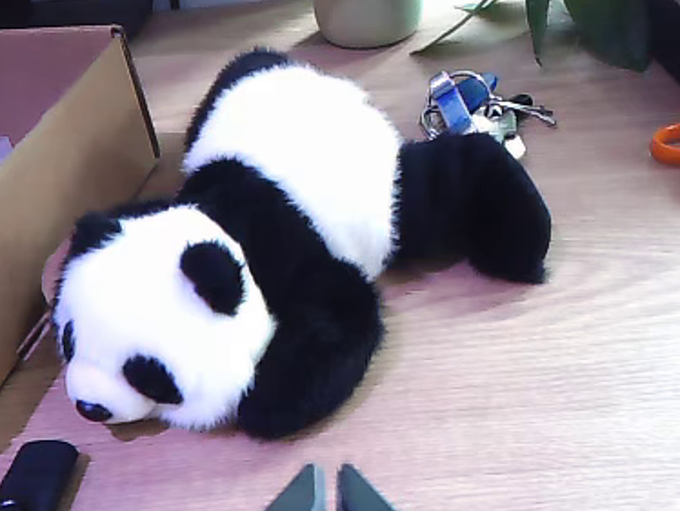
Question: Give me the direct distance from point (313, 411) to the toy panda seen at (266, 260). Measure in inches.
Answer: 2.0 inches.

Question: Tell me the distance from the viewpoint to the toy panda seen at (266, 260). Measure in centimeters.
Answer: 25.9 centimeters.

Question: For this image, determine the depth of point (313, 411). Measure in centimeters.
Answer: 25.8 centimeters.

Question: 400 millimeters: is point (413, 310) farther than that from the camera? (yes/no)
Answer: No.

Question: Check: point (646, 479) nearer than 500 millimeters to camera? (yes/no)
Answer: Yes.

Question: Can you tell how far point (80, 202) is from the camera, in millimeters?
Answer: 344 millimeters.

